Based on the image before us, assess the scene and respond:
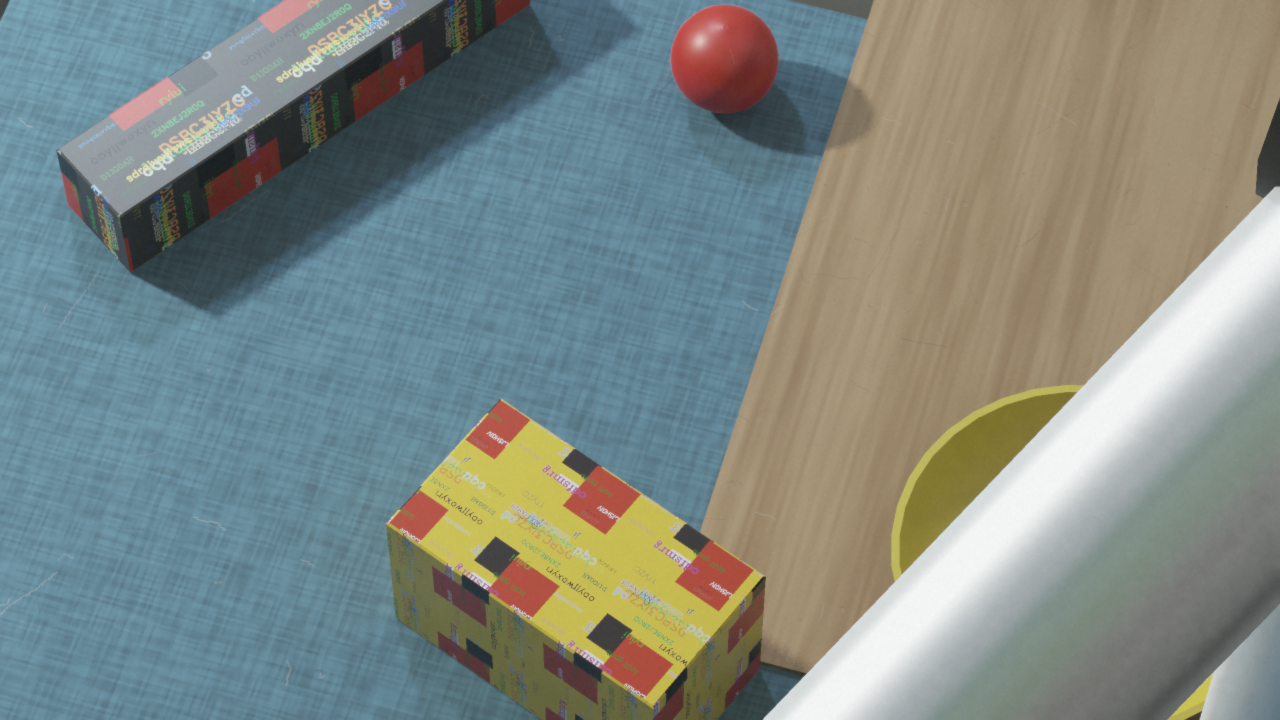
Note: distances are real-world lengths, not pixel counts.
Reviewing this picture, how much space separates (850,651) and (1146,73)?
750 mm

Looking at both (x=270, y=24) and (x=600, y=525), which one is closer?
(x=600, y=525)

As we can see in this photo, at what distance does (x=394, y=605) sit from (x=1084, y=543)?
62.9 centimetres

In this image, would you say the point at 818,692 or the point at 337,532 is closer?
the point at 818,692

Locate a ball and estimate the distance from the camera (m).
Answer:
(724, 59), 1.578 m

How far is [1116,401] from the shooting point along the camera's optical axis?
89.6cm

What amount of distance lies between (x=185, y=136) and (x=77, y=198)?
2.03 inches

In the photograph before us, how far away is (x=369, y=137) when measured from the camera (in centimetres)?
160.6

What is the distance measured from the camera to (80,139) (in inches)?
61.25

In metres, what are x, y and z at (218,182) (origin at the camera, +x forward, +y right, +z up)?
(1.569, -0.165, 0.070)

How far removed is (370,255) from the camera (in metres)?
1.577

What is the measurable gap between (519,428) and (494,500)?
0.102ft

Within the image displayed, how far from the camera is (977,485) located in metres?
1.508

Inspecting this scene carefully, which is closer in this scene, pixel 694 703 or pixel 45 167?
pixel 694 703

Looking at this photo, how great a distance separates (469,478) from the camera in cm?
144.0

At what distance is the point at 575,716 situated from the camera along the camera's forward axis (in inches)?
56.96

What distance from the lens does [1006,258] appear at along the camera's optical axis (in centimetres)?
157.4

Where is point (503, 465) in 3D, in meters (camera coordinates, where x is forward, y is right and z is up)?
(1.443, -0.049, -0.038)
